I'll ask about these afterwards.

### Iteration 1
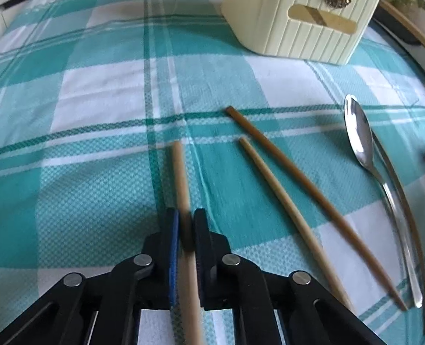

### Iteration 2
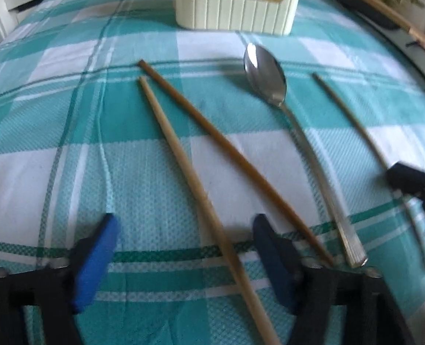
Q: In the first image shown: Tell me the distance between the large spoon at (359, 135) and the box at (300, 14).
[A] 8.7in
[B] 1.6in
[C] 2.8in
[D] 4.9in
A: D

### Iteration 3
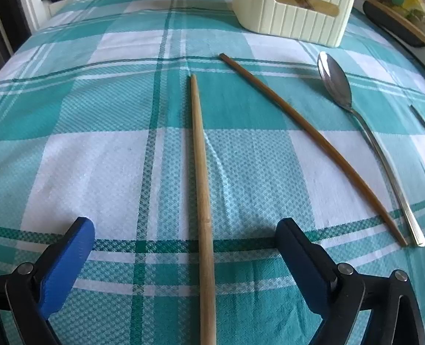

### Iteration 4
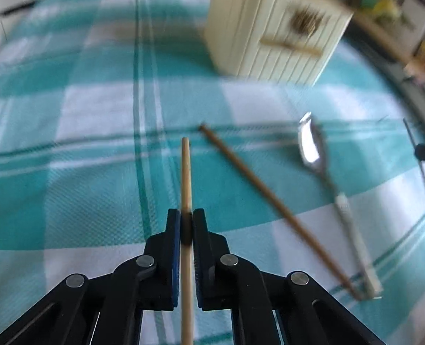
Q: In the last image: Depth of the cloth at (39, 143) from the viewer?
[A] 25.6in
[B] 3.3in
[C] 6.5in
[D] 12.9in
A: C
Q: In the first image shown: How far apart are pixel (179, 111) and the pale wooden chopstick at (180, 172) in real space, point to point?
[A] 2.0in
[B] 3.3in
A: A
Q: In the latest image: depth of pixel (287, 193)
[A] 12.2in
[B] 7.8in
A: B
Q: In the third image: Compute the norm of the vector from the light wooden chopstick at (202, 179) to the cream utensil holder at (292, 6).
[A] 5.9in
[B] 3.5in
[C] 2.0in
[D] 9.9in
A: D
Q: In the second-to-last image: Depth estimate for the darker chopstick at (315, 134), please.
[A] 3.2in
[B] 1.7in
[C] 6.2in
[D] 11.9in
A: C
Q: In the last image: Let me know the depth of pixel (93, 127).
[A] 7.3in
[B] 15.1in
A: A
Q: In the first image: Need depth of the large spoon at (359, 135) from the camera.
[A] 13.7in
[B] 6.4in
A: B
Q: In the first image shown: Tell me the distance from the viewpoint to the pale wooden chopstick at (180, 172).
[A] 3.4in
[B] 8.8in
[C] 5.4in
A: C
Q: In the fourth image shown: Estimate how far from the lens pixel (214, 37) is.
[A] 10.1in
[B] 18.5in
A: A
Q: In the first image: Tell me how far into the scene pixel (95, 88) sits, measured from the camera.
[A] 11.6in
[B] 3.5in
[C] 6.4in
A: C
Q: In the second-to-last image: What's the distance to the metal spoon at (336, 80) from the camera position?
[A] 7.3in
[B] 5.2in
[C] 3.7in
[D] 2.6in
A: A
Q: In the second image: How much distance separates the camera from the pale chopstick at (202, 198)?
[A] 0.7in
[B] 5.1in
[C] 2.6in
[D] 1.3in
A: B
